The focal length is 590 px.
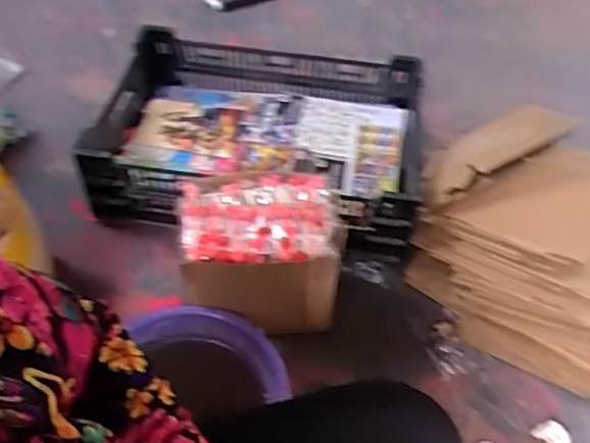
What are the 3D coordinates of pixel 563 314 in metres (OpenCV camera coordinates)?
(0.419, 0.146, 0.915)

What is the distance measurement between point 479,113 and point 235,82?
60.0 cm

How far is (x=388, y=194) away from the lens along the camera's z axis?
0.997m

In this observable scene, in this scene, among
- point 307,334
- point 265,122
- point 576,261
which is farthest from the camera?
point 265,122

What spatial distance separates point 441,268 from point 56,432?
2.785ft

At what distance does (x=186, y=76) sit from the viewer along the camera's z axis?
54.94 inches

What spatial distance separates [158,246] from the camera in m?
1.122

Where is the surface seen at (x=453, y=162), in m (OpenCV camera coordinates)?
(0.290, -0.107, 1.073)

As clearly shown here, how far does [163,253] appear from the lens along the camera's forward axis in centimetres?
110.6

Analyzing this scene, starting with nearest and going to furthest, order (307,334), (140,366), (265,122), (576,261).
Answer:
1. (140,366)
2. (576,261)
3. (307,334)
4. (265,122)

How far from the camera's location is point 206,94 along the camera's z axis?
1.351 m

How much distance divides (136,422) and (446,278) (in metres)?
0.723

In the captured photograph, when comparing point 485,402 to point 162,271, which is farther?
point 162,271

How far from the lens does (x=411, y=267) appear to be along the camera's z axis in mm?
1069

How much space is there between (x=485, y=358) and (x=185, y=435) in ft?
2.313

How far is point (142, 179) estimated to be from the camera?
3.610 feet

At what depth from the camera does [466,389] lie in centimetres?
94.7

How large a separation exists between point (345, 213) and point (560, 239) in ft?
1.152

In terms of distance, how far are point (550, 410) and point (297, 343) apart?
0.419 meters

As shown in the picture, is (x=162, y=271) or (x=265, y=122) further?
(x=265, y=122)

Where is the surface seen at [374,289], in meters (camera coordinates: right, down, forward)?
(0.143, 0.123, 1.061)

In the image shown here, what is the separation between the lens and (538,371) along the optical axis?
3.142ft

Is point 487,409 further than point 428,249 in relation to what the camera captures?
No
